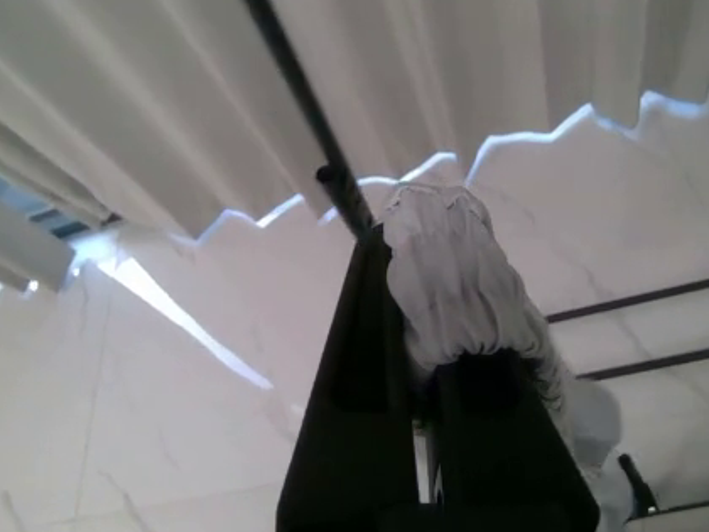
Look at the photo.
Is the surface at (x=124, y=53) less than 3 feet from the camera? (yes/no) no
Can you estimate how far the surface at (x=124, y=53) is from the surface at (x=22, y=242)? I get 2.6 feet.
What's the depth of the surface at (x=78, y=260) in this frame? Depth: 5.7 feet.
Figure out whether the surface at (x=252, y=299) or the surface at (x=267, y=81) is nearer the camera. It looks like the surface at (x=267, y=81) is nearer.
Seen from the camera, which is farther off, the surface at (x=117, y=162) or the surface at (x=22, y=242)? The surface at (x=22, y=242) is the farther one.
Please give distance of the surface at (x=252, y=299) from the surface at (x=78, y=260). My estimate is 2.2 feet.
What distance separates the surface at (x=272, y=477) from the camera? Approximately 4.0 feet.
